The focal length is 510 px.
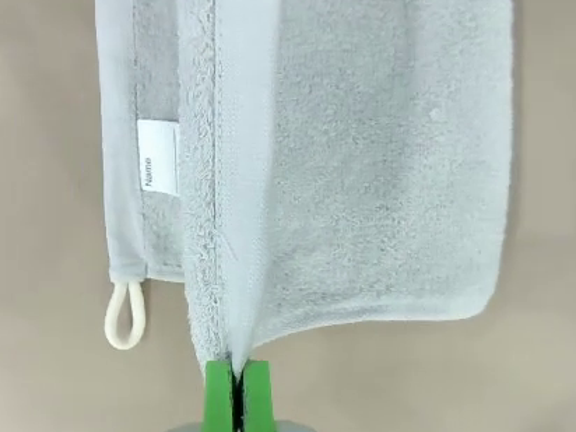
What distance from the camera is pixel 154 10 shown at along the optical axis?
7.52 inches

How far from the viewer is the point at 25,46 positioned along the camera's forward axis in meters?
0.20

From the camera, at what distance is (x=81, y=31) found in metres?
0.20

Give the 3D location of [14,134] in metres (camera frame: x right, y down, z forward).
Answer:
(-0.125, -0.040, 0.209)

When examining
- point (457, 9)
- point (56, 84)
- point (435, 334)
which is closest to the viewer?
point (457, 9)

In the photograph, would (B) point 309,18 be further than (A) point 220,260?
Yes

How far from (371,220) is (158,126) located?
0.10m

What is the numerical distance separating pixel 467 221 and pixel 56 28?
0.19m

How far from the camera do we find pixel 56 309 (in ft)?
0.77

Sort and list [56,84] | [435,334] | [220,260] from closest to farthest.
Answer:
[220,260] < [56,84] < [435,334]

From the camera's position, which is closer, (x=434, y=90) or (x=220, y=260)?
(x=220, y=260)

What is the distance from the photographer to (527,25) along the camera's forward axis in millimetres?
184

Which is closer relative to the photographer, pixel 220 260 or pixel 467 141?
pixel 220 260

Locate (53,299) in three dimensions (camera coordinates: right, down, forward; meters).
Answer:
(-0.117, 0.041, 0.233)

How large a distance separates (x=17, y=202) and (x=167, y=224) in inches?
3.03

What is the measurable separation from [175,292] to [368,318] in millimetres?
88

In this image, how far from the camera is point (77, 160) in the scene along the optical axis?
211 mm

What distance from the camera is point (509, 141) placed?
196 mm

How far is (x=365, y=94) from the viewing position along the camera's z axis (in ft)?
0.62

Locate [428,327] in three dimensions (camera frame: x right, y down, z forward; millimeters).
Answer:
(66, 51, 225)

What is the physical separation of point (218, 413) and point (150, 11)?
15.6cm

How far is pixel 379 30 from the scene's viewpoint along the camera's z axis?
18.3 cm

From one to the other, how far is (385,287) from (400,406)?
0.07 meters
